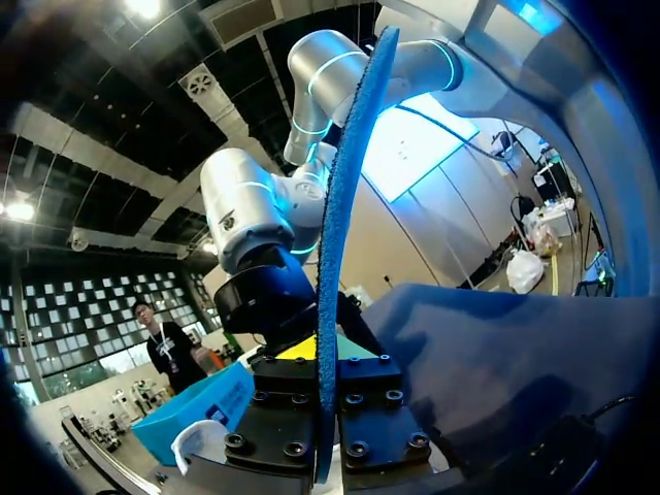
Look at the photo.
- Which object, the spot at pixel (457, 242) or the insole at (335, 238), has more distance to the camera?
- the spot at pixel (457, 242)
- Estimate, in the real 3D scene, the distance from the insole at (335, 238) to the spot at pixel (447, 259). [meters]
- ~2.234 m
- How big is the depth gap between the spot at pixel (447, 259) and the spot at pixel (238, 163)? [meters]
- ~1.686 m
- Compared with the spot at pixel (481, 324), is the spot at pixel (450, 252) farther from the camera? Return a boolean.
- true
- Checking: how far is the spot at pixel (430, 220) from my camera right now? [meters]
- ~1.977 m
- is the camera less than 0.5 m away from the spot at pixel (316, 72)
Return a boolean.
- true
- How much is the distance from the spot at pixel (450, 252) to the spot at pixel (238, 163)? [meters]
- ~2.159 m
